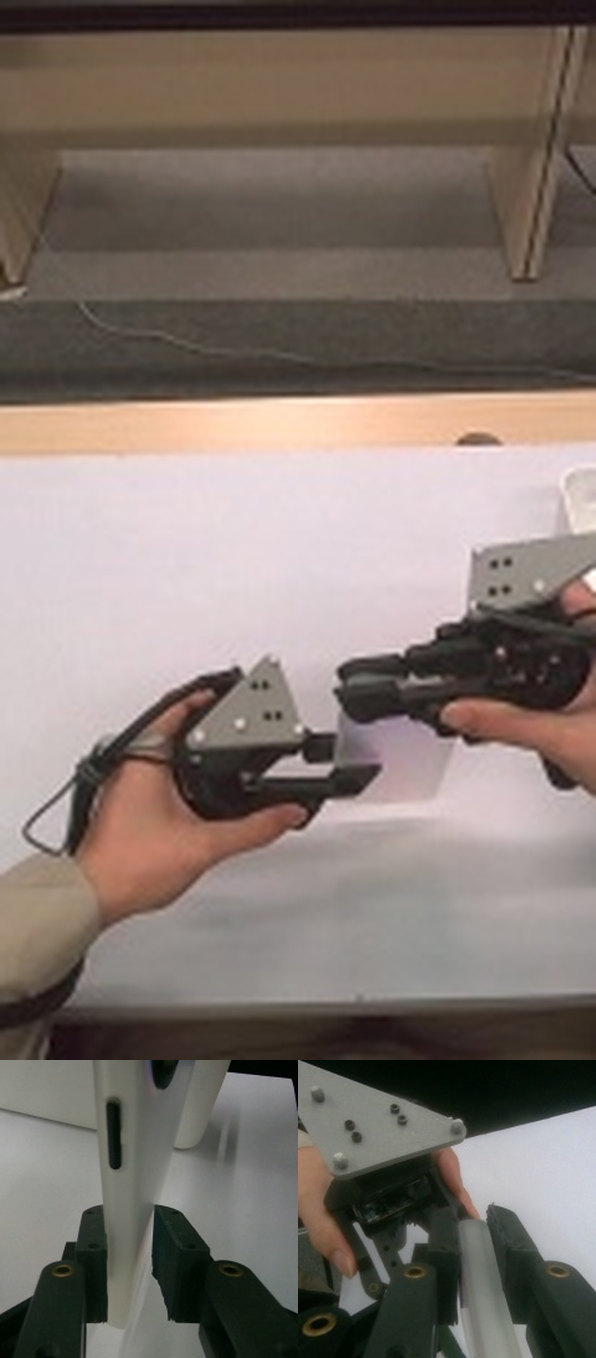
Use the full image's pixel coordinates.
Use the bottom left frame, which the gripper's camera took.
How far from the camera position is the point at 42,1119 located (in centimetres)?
30.1

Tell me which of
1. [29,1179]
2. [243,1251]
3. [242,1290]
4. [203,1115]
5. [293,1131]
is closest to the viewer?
[242,1290]

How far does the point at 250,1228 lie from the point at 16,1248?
0.596ft

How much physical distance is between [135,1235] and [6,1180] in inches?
7.54

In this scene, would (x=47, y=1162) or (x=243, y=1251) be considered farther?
(x=47, y=1162)

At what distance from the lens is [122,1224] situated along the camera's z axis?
0.268 feet

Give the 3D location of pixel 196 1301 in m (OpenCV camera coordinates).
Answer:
(0.013, 0.027, 0.081)

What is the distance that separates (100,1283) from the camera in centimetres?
7.6

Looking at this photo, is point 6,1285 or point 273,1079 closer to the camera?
point 6,1285

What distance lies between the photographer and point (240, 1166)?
0.282 m

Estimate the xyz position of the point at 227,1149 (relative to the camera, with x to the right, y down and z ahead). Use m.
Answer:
(0.081, -0.062, 0.299)

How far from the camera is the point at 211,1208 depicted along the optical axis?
238 mm

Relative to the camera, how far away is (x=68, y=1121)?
28.5 centimetres

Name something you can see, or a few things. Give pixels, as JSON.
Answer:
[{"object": "white phone case", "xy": [137, 1153]}]

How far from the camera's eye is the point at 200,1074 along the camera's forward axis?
226 millimetres

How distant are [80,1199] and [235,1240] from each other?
129 mm

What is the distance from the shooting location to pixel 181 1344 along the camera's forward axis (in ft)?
0.527

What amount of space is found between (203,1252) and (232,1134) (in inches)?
10.63
